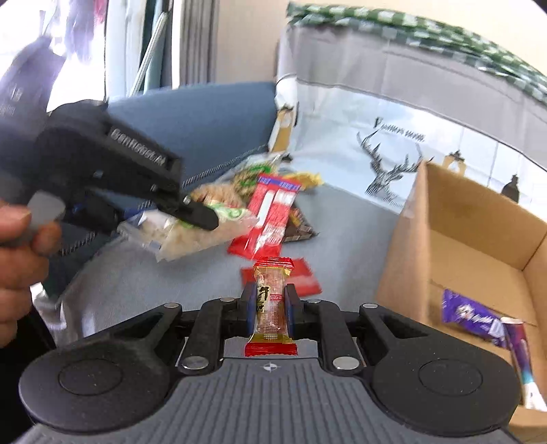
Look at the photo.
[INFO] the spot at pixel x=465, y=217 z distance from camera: 32 cm
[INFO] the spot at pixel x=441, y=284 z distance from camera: 26 cm
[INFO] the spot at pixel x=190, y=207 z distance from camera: 17 cm
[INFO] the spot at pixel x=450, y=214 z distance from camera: 33 cm
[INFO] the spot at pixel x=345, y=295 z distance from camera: 28 cm
